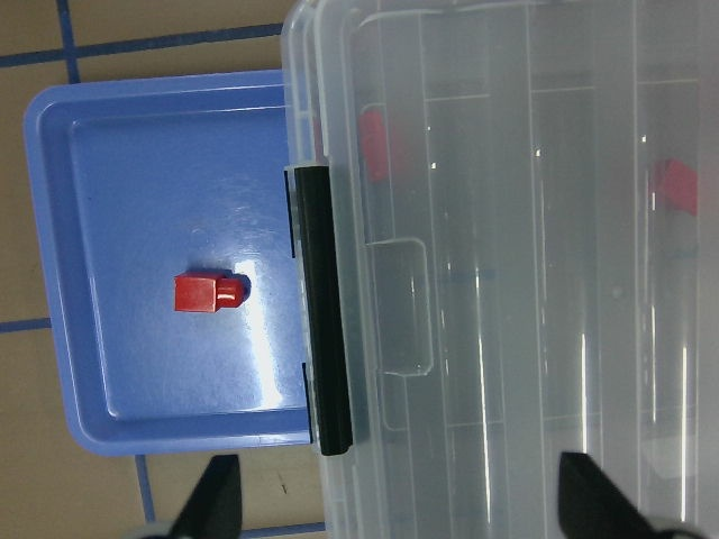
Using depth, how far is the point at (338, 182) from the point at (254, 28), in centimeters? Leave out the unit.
23.5
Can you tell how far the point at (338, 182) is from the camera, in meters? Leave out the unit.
0.303
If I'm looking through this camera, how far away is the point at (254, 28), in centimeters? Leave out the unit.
45.4
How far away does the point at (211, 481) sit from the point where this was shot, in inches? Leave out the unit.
5.0
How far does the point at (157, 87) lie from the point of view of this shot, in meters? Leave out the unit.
0.437
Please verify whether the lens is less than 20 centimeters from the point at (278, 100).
Nope
